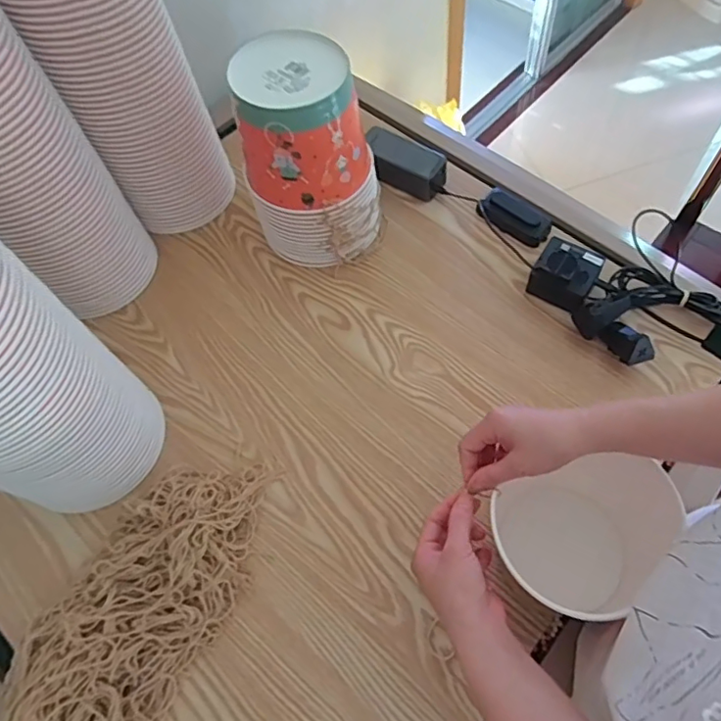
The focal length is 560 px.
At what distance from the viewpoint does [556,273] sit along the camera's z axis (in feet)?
2.199

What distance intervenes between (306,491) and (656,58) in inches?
90.28

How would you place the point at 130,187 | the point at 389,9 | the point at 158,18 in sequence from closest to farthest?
the point at 158,18, the point at 130,187, the point at 389,9

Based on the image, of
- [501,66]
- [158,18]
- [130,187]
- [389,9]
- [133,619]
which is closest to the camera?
[133,619]

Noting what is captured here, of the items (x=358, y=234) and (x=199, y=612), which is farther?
(x=358, y=234)

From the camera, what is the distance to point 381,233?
2.588ft

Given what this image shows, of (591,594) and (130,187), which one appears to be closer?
(591,594)

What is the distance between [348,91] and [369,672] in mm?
600

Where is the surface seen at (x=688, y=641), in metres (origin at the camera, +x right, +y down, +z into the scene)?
(0.200, 0.171, 0.323)

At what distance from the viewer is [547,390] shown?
0.659 meters

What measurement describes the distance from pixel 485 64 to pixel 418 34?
2.151ft

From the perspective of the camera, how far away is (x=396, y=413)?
66.9 centimetres

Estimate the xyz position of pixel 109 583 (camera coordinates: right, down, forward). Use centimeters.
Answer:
(-23.6, 21.3, 56.7)

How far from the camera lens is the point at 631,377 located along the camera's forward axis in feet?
2.155

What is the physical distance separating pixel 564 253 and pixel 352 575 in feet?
1.507

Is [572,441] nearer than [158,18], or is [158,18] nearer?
[572,441]

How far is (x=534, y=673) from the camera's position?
0.403 metres

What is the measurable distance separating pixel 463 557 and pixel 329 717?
0.227 metres

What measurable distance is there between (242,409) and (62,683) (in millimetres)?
303

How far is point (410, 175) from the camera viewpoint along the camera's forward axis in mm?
811

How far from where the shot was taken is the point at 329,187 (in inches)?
26.22

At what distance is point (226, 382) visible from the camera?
0.713m

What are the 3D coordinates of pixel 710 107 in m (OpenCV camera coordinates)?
(1.336, -0.965, 1.995)
